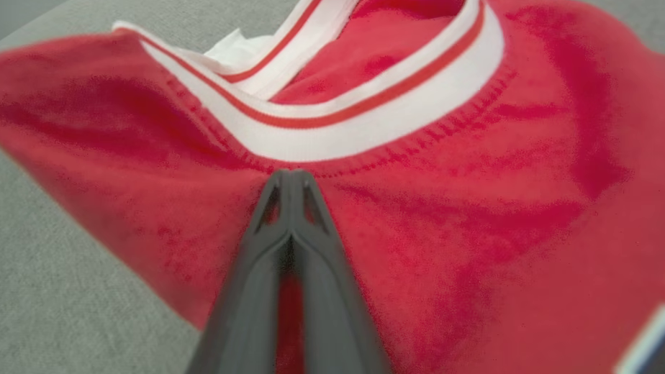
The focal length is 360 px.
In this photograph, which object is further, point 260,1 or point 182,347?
point 260,1

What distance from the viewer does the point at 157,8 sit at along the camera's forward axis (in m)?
0.226

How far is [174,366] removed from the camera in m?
0.103

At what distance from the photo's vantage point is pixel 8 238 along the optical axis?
135 mm

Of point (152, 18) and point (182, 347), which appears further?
point (152, 18)

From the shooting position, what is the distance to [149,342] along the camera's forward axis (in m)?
0.107

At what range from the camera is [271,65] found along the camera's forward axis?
0.184m

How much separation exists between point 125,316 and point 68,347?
0.80 inches

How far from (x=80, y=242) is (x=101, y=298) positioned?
31mm

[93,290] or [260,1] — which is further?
[260,1]

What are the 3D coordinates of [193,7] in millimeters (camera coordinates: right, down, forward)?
(-95, -123, 224)

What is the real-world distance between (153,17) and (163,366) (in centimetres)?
21.5

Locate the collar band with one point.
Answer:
[339, 128]

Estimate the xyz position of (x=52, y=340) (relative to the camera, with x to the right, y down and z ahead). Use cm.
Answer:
(-9.4, 5.2, 11.0)

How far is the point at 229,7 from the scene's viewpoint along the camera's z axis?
0.219 meters

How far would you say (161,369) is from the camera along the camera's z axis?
0.337 ft

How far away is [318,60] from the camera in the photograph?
7.07 inches
